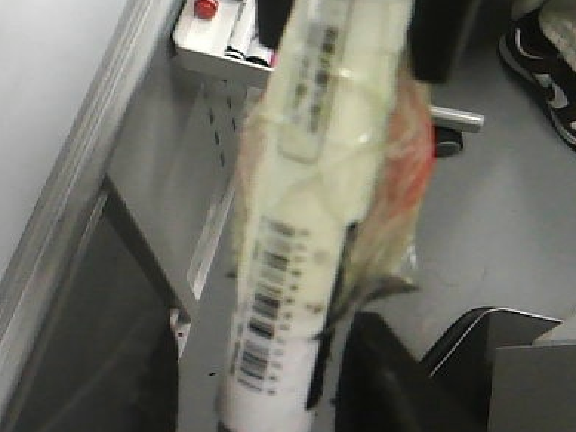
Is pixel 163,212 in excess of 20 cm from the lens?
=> Yes
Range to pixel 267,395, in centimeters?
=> 10.0
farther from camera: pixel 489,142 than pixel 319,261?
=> Yes
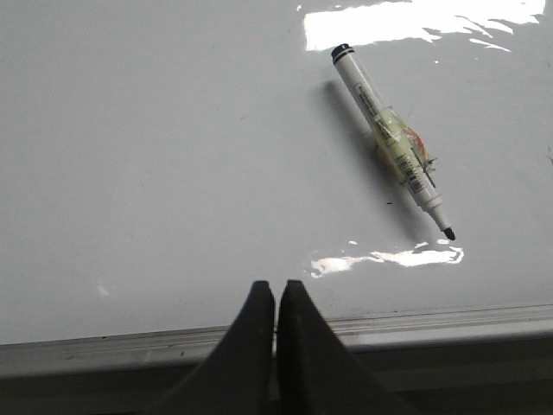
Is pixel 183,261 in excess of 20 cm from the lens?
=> Yes
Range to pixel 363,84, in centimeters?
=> 26.4
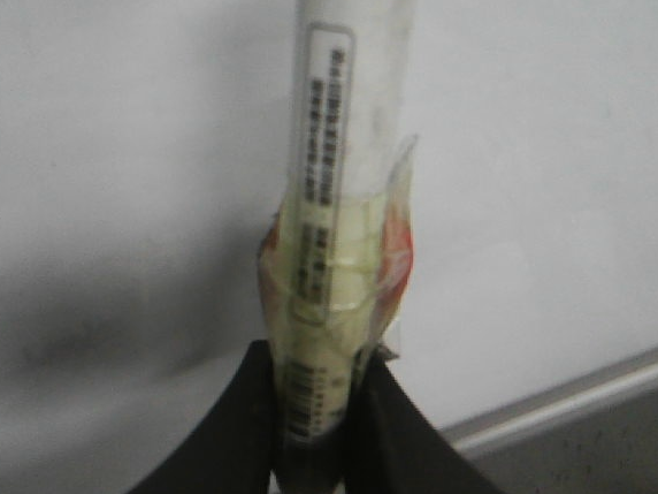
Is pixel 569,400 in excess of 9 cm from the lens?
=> Yes
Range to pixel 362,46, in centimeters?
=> 7.0
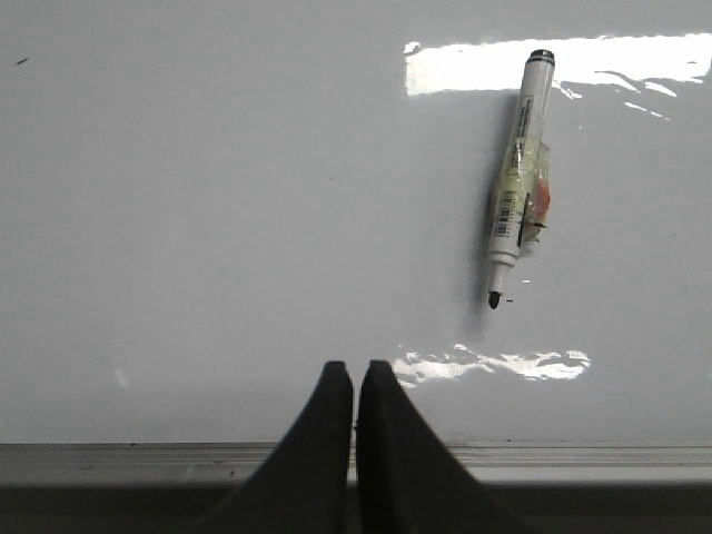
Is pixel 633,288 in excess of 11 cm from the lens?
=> Yes
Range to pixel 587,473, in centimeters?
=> 25.2
